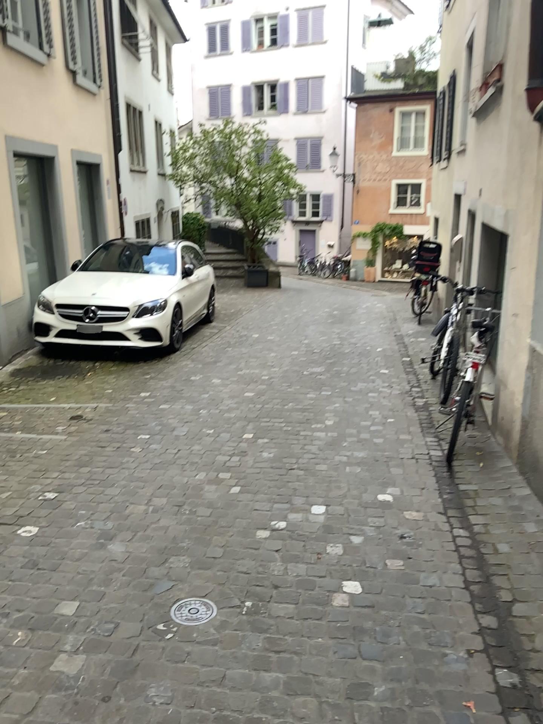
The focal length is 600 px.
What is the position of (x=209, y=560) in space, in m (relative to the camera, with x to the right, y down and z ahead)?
(-0.29, 0.98, 2.86)

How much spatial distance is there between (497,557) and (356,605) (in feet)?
2.61

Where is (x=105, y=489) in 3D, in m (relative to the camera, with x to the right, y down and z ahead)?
(-1.00, 0.82, 3.63)

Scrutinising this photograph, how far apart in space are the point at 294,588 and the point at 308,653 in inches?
16.5

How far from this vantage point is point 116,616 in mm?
2422

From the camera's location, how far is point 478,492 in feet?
11.6

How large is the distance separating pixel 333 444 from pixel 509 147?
2.34m

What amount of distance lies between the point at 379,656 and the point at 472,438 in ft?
8.01

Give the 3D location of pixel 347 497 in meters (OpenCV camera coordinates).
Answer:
(0.46, 0.85, 3.54)

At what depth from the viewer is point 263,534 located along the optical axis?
3.11 metres

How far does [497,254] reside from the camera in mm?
4254

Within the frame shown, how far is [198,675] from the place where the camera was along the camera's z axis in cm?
210

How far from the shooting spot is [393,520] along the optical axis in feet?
10.7

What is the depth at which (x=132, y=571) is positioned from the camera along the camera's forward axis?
9.03 feet

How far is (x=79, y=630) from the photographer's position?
2.33 m

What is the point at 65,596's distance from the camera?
2.56m

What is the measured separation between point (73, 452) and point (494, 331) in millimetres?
3134

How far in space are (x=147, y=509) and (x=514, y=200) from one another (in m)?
2.99
